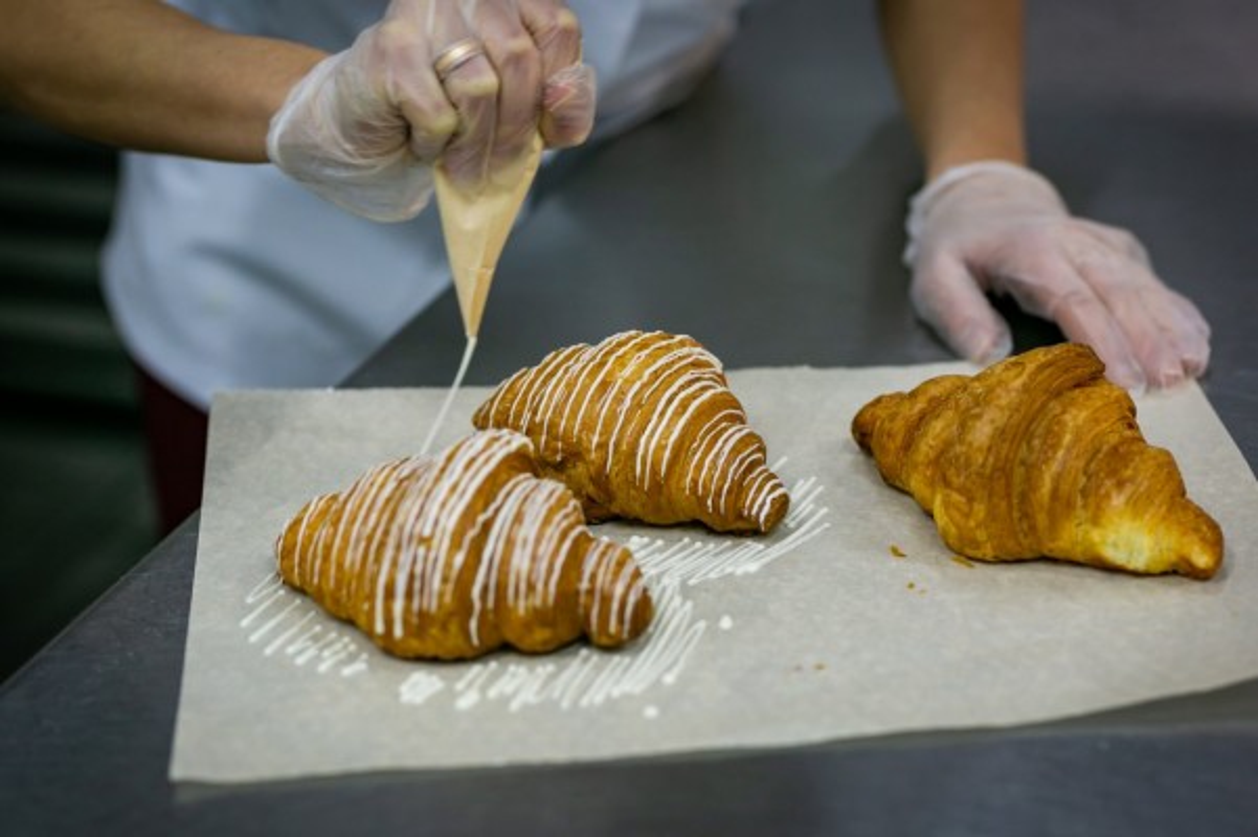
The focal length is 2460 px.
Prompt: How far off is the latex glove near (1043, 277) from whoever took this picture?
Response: 1030 mm

